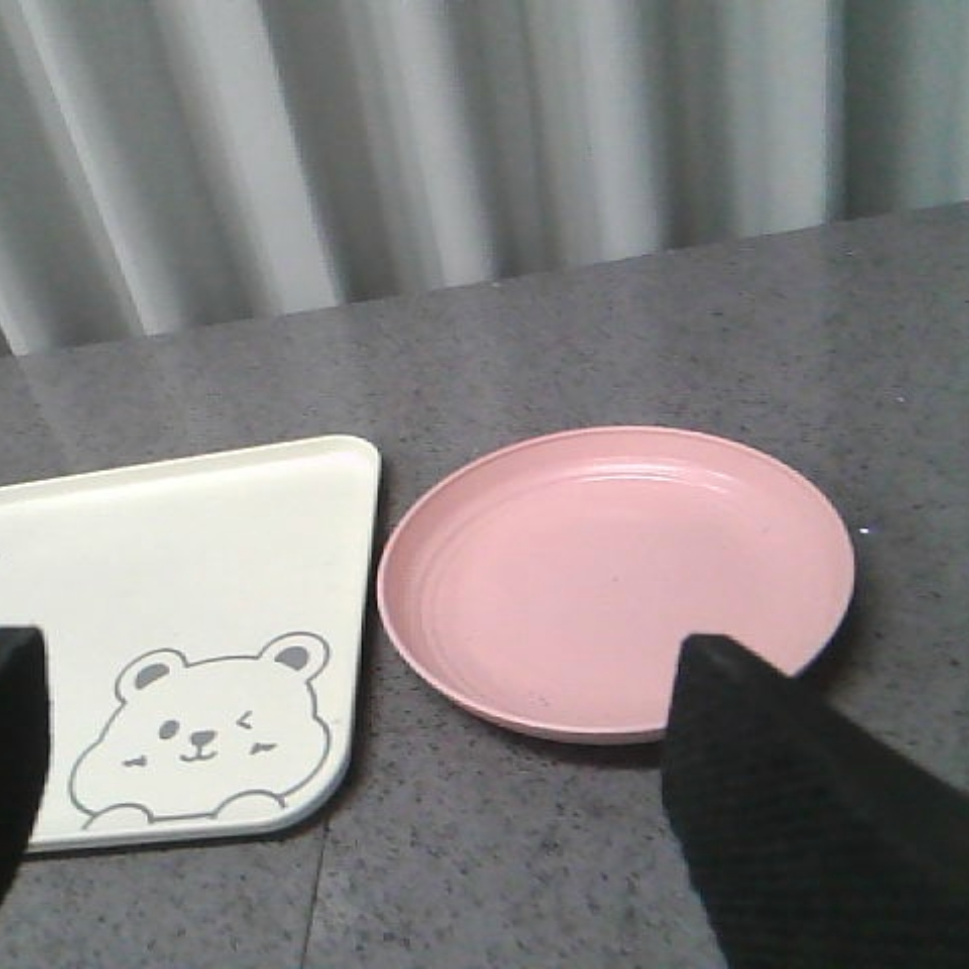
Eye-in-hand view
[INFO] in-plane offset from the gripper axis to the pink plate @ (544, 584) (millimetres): right by 83, down by 148
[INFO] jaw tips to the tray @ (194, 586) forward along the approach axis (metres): 0.355
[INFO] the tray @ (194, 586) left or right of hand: left
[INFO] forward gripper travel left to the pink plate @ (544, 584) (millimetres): 301
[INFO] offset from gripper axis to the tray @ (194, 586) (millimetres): left by 85, down by 178
